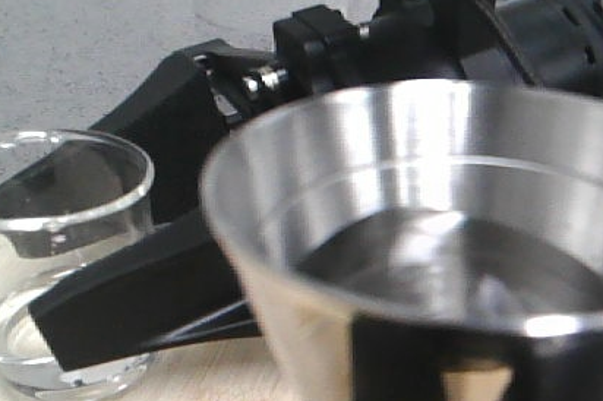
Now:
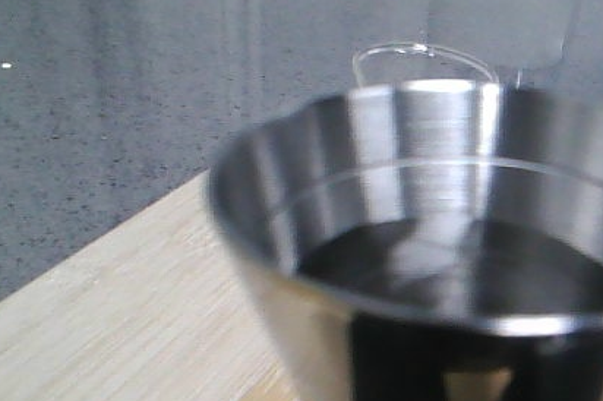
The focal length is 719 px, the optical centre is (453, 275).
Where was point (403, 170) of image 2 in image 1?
moved
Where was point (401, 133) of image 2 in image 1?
moved
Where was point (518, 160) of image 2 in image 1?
moved
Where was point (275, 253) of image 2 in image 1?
moved
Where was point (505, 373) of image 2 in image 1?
moved
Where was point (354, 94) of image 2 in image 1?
moved
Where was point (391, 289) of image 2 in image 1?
moved
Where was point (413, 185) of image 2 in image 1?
moved
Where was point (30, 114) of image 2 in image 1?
out of view
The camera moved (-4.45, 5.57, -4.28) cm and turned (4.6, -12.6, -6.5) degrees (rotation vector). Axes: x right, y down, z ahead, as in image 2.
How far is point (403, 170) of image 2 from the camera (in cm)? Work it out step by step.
In image 1: it moved, so can't triangulate
Estimated depth: about 11.4 cm
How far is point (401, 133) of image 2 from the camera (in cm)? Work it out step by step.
In image 1: it moved, so can't triangulate
Estimated depth: about 11.2 cm
